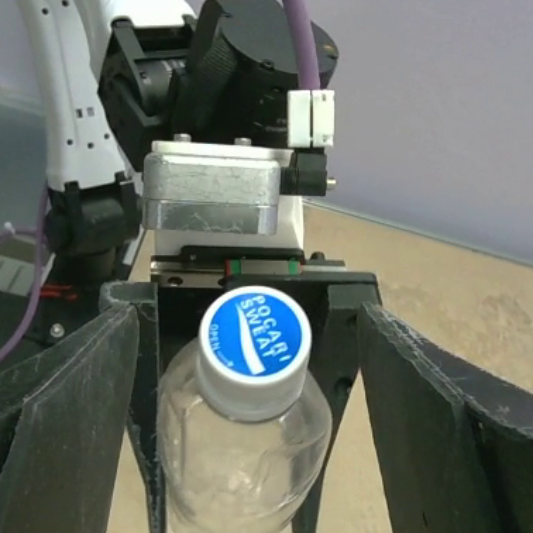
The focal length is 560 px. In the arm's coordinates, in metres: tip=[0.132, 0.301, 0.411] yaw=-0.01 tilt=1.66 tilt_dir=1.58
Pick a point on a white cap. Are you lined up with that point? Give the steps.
White cap: at (255, 329)
Spot straight below the gripper: (247, 316)
Error right in the image ≈ 0.001 m
Error up in the image ≈ -0.007 m
Image right, in the arm's axes = (cos(yaw), sin(yaw)) = (cos(-0.01), sin(-0.01)) = (1.000, -0.010)
Image up, in the arm's axes = (-sin(yaw), cos(yaw)) = (0.010, 1.000)
Move = error right * image right + error up * image up = 0.001 * (1.000, -0.010) + (-0.007) * (0.010, 1.000) = (0.001, -0.007) m
Goal = tip + move = (0.132, 0.301) + (0.001, -0.007) = (0.133, 0.294) m
Length of the move = sqrt(0.001^2 + (-0.007)^2) = 0.007 m
Lined up (within 0.02 m)? 0.007 < 0.02, so yes
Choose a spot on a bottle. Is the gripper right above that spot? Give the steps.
Bottle: at (246, 416)
Spot straight below the gripper: (247, 316)
Error right in the image ≈ 0.003 m
Error up in the image ≈ -0.020 m
Image right, in the arm's axes = (cos(yaw), sin(yaw)) = (cos(-0.01), sin(-0.01)) = (1.000, -0.010)
Image up, in the arm's axes = (-sin(yaw), cos(yaw)) = (0.010, 1.000)
Move = error right * image right + error up * image up = 0.003 * (1.000, -0.010) + (-0.020) * (0.010, 1.000) = (0.003, -0.020) m
Goal = tip + move = (0.132, 0.301) + (0.003, -0.020) = (0.135, 0.281) m
Length of the move = sqrt(0.003^2 + (-0.020)^2) = 0.02022 m
Lined up (within 0.02 m)? 0.02022 >= 0.02, so no
